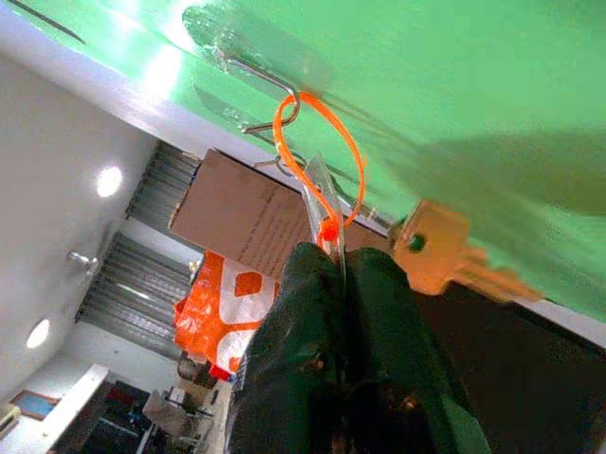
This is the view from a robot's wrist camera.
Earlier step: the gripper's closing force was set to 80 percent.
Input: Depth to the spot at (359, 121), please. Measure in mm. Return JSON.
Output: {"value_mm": 105}
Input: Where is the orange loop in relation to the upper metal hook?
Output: The orange loop is on the metal hook.
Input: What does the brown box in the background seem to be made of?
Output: The brown box seems to be made of cardboard.
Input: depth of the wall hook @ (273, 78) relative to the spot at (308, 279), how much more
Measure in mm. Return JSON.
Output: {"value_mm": 28}
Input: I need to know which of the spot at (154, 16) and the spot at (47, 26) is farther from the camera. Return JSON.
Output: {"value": "spot at (47, 26)"}
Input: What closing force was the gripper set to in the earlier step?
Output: The gripper's closing force was set to 80 percent.
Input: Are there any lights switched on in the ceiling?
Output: Yes, there are lights glowing in the ceiling.
